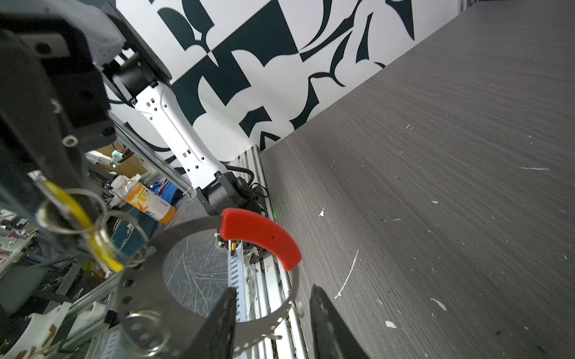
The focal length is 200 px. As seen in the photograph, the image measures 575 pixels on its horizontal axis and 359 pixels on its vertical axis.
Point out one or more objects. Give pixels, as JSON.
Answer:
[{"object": "keyring", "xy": [137, 295]}]

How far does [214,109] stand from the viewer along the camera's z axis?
628mm

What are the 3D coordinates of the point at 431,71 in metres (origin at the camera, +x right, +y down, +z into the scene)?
(0.372, -0.244, 0.476)

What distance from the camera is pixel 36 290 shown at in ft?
5.941

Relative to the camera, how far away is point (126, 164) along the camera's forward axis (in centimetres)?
106.8

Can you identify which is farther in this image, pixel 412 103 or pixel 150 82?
pixel 412 103

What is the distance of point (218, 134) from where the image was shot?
26.66 inches

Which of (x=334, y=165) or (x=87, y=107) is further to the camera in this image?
(x=334, y=165)

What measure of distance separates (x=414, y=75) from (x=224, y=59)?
49.5 centimetres

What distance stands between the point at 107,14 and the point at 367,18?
61.4 cm

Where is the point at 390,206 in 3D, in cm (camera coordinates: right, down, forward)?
(19.3, 4.0, 33.5)

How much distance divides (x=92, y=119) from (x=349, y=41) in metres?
0.671

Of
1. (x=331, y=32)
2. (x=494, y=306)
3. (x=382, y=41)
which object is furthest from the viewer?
(x=382, y=41)

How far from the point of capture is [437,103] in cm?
41.1

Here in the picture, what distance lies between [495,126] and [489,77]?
134 millimetres

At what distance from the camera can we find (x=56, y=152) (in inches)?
3.23

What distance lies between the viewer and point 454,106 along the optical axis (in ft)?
1.263

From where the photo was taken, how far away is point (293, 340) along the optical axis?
0.292m
